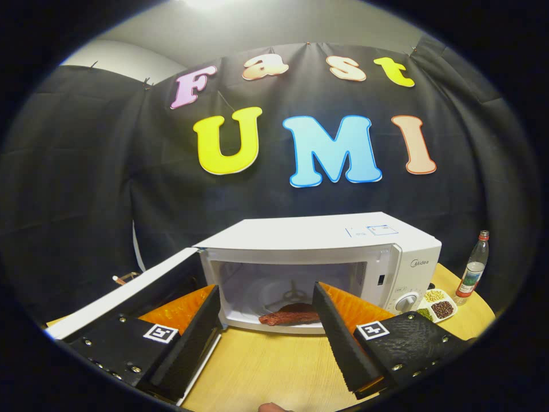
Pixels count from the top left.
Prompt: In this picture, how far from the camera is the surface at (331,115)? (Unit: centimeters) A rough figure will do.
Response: 61 cm

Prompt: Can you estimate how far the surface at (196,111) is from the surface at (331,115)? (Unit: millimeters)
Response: 605 mm

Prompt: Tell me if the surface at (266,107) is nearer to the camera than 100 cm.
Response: Yes

